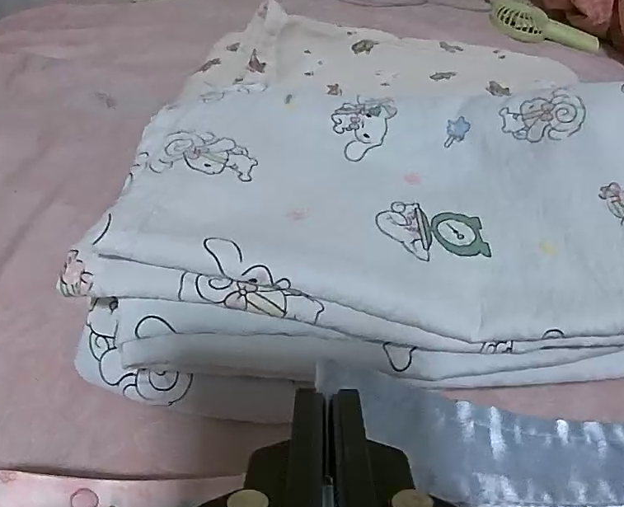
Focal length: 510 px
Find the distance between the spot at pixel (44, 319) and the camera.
0.211 meters
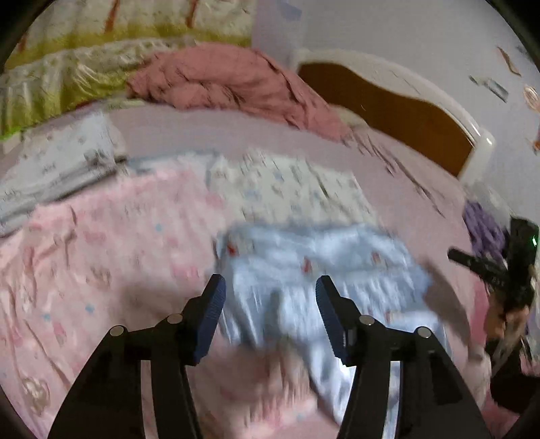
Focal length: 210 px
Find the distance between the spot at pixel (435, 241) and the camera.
0.386 meters
